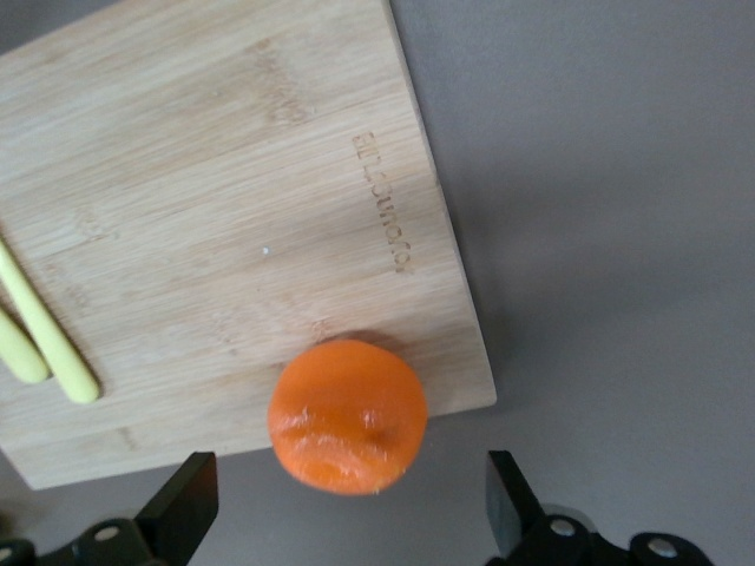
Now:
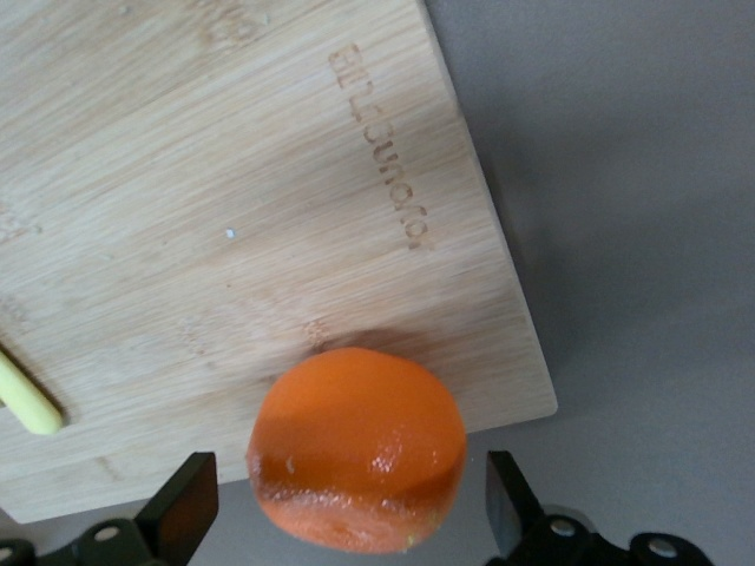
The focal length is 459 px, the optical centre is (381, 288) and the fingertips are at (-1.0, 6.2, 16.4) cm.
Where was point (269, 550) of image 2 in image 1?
[260, 527]
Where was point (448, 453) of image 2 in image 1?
[416, 421]
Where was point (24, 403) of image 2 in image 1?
[70, 376]
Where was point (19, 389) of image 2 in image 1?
[69, 363]
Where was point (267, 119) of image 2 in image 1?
[305, 174]
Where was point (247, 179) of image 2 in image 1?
[284, 213]
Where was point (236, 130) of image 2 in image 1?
[282, 178]
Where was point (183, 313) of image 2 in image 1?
[218, 308]
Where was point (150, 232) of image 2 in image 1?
[204, 245]
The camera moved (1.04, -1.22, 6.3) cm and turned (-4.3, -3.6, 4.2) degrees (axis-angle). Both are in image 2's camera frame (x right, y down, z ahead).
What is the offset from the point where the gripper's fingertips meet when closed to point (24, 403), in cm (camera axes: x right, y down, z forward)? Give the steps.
In image 1: (70, 376)
Lens distortion: small
Corrected for the turn = (70, 376) rotated by (4.3, 3.6, -4.2) degrees = (120, 358)
Shift in x = 120 - 24 = 96 px
Pixels from centre = 120 - 381 = -261 px
Depth = (focal length × move right - pixels from centre × move ahead) / shift = (459 × 1.04 - (-261) × 6.3) / 96 = (477.36 - (-1644.3)) / 96 = 2121.66 / 96 = 22.1 cm
Right of the camera ≈ -17.4 cm
Down from the camera ≈ 5.7 cm
From the fingertips = (right, down, depth) - fingertips = (-17.4, 5.7, 22.1) - (-1.0, 6.2, 16.4) = (-16.4, -0.5, 5.7) cm
Would closing now pinch that exact spot? no
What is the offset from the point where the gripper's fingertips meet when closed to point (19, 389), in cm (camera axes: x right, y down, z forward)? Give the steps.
In image 1: (69, 363)
Lens distortion: small
Corrected for the turn = (69, 363) rotated by (4.3, 3.6, -4.2) degrees = (117, 346)
Shift in x = 117 - 19 = 98 px
Pixels from centre = 117 - 381 = -264 px
Depth = (focal length × move right - pixels from centre × move ahead) / shift = (459 × 1.04 - (-264) × 6.3) / 98 = (477.36 - (-1663.2)) / 98 = 2140.56 / 98 = 21.8 cm
Right of the camera ≈ -17.4 cm
Down from the camera ≈ 4.9 cm
From the fingertips = (right, down, depth) - fingertips = (-17.4, 4.9, 21.8) - (-1.0, 6.2, 16.4) = (-16.4, -1.3, 5.4) cm
Would closing now pinch that exact spot? no
